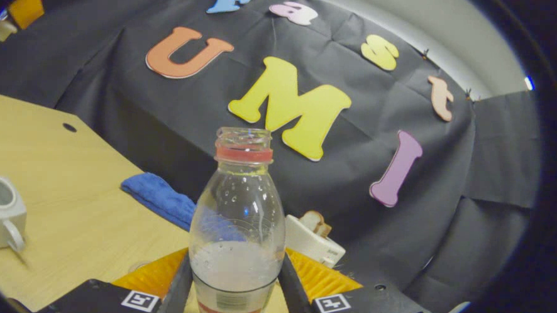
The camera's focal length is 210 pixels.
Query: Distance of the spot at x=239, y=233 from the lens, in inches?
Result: 3.9 in
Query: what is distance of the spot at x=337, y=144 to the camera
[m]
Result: 0.694 m
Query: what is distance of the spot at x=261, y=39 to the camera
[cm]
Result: 74.8 cm
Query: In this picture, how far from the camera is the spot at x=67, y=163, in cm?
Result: 27.3 cm
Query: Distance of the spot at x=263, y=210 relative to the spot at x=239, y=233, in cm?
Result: 1.9 cm
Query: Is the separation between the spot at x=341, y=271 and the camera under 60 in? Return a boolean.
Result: True
